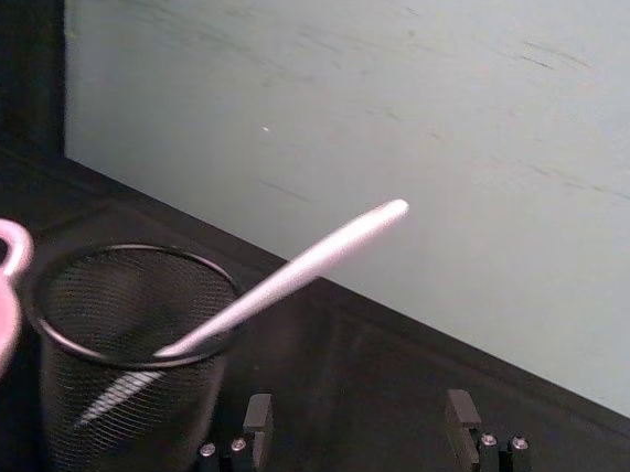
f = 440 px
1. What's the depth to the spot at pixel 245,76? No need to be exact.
723 mm
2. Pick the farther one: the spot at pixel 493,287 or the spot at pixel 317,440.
the spot at pixel 493,287
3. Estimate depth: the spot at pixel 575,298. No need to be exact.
660 mm
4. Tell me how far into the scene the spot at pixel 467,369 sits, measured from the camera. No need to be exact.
381 mm
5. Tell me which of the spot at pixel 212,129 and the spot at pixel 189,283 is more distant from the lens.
the spot at pixel 212,129
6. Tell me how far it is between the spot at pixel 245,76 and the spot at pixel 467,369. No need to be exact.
571 mm
